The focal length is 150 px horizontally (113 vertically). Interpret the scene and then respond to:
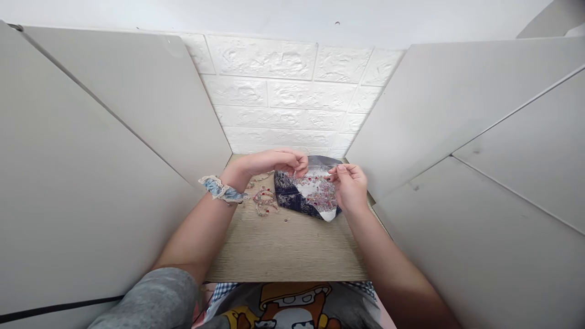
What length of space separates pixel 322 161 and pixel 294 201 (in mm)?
183

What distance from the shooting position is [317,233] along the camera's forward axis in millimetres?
304

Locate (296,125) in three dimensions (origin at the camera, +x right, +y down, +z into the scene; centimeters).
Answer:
(1.8, -14.7, 40.4)

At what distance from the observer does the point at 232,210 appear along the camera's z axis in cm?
23.3

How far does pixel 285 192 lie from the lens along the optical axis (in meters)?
0.345

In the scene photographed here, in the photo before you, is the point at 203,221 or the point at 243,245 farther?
the point at 243,245

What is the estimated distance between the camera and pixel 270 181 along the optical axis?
408 mm

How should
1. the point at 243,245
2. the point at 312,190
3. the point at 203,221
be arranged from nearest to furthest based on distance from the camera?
1. the point at 203,221
2. the point at 243,245
3. the point at 312,190

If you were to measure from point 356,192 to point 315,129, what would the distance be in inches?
10.41

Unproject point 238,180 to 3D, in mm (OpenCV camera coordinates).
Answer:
(-79, 32, 224)

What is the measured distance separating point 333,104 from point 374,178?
254 mm

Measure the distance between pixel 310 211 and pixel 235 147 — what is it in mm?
350

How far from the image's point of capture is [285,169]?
269mm

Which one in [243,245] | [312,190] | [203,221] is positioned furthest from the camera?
[312,190]

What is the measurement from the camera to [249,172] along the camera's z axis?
228 millimetres

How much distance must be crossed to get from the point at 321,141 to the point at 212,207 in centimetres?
36.9

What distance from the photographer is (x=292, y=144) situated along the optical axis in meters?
0.466

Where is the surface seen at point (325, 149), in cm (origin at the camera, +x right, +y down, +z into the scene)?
(11.8, -7.2, 48.5)

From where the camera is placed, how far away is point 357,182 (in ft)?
0.837

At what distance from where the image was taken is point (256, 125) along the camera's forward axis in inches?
15.88

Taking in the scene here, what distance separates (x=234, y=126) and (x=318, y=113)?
23.2 centimetres

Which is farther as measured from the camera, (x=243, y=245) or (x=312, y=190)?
(x=312, y=190)
